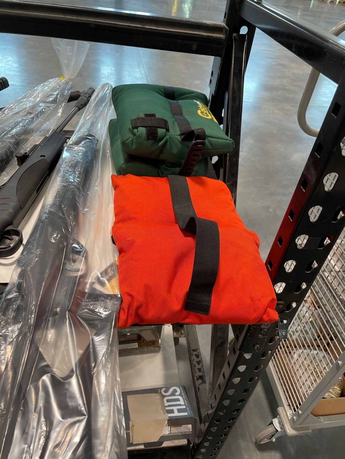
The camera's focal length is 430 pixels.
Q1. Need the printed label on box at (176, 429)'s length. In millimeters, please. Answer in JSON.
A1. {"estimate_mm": 73}

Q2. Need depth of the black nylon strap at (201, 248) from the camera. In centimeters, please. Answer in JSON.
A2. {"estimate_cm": 71.4}

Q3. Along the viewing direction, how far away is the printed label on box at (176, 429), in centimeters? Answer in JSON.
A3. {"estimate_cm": 104.2}

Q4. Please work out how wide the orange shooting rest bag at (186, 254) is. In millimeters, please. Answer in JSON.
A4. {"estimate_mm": 281}

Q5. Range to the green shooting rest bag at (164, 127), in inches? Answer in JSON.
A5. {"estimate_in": 34.5}

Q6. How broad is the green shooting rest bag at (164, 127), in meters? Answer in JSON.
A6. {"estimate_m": 0.267}

